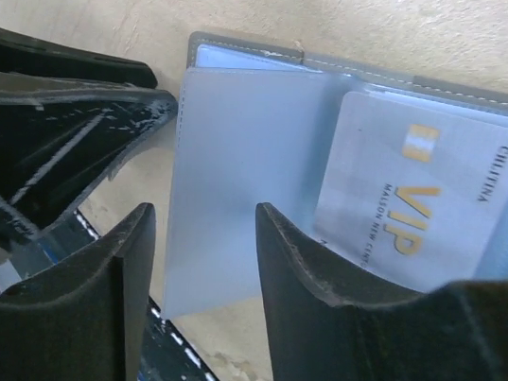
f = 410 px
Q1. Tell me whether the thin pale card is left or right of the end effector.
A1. right

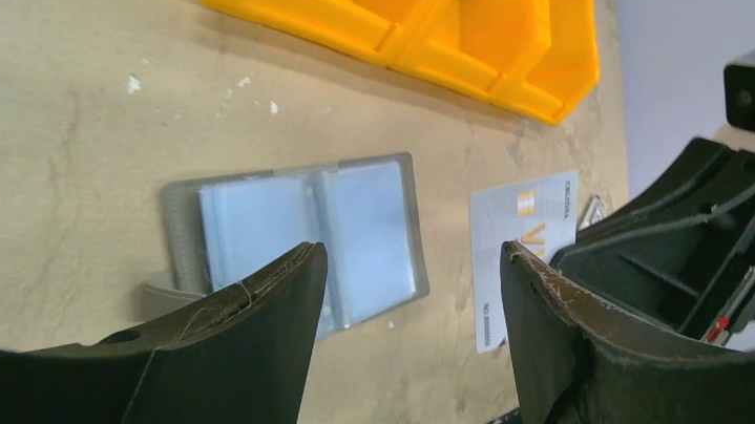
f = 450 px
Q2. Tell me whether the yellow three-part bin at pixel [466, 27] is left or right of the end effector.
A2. right

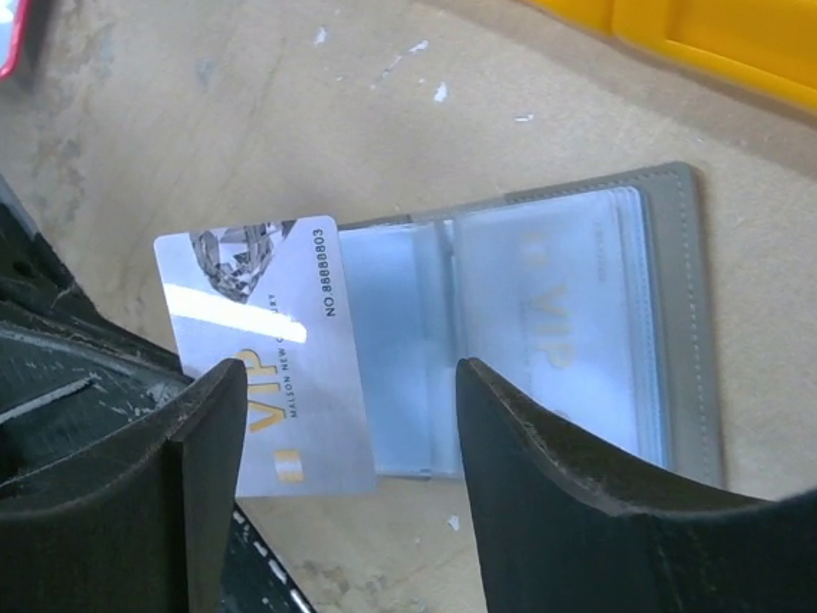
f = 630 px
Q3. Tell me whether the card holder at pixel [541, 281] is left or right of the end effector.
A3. right

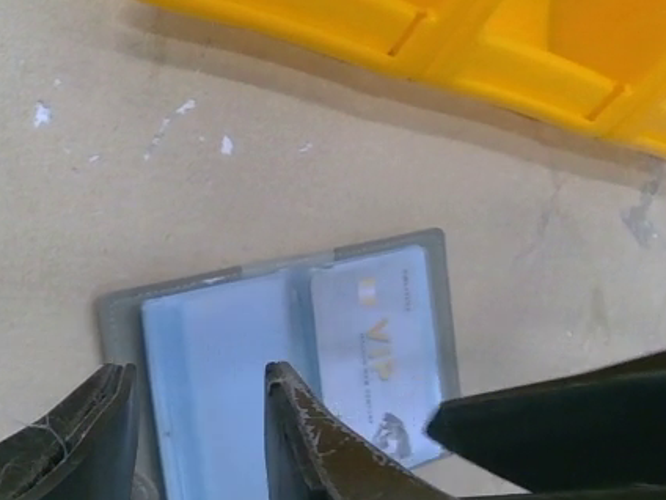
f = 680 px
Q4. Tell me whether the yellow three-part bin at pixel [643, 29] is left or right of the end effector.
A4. right

